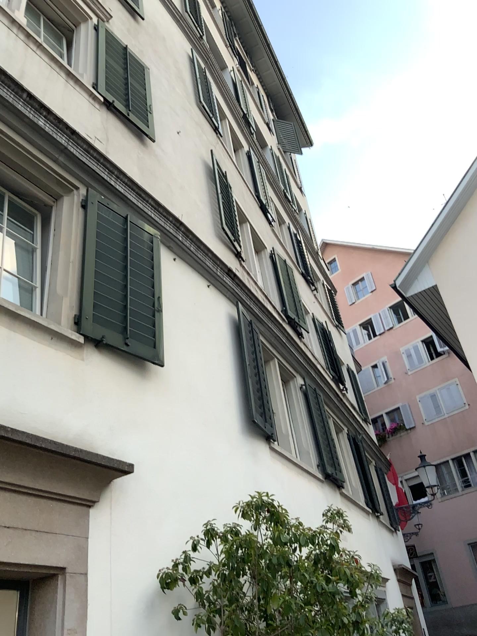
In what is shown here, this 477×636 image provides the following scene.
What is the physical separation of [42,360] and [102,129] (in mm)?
2580

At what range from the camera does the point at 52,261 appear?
3.82 metres

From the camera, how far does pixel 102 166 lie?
439 cm

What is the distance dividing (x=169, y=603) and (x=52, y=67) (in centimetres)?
427

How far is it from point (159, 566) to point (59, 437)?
106 centimetres

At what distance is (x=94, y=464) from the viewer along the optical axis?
306 cm

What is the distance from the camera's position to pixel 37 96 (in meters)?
4.14

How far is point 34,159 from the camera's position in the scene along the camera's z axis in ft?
12.8

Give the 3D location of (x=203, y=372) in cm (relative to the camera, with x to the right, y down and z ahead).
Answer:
(-32, 51, 478)

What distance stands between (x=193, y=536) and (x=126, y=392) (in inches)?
43.8

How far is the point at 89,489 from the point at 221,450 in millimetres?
1753

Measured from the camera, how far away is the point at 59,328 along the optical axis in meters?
3.43

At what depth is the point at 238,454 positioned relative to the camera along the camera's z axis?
4.91 metres

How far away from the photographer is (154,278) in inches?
176

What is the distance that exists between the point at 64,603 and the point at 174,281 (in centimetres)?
282

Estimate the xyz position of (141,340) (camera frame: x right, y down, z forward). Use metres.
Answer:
(-0.73, 0.18, 3.95)

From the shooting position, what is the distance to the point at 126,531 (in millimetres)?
3230

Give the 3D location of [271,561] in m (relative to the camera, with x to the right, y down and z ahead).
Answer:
(0.18, 1.41, 3.06)
